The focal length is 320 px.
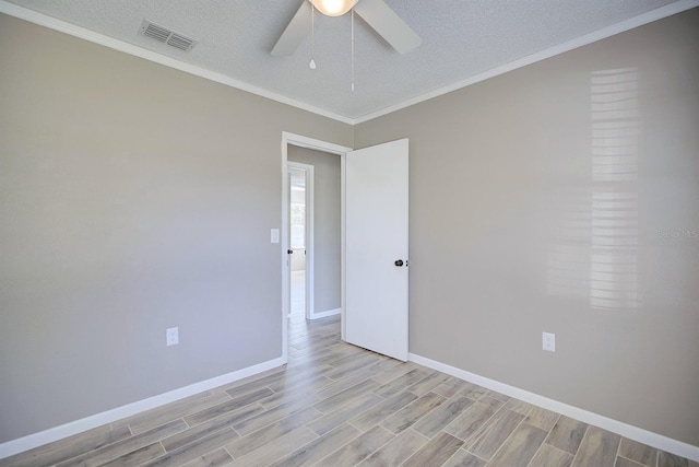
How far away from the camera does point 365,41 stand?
2119 mm

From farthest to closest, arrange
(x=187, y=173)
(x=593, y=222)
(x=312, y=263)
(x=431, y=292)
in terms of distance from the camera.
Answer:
(x=312, y=263) → (x=431, y=292) → (x=187, y=173) → (x=593, y=222)

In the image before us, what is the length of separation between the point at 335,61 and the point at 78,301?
2.39 m

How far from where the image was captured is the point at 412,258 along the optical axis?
309 cm

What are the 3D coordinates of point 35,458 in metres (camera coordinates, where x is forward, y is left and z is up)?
(1.76, 1.74, -1.25)

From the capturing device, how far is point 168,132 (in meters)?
2.37

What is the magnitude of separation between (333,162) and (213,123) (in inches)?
87.8

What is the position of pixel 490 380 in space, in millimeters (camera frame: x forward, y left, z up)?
(2531, -1129, -1168)

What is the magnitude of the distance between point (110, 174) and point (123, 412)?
1.61 meters

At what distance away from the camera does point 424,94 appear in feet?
9.69

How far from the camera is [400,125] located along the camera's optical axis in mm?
3203

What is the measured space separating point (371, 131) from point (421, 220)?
118 cm

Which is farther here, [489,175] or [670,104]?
[489,175]

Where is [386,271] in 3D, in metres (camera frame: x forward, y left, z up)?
(3.21, -0.37, -0.39)

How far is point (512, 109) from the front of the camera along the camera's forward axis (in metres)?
2.42

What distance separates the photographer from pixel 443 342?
112 inches

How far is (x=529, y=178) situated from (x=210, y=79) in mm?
2602

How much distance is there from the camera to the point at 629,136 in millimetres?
1941

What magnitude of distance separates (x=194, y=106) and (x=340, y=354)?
2604mm

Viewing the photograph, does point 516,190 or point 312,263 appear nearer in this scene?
point 516,190

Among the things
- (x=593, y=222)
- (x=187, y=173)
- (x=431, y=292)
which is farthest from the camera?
(x=431, y=292)

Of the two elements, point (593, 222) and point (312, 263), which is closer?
point (593, 222)

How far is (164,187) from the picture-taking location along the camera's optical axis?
2340 millimetres
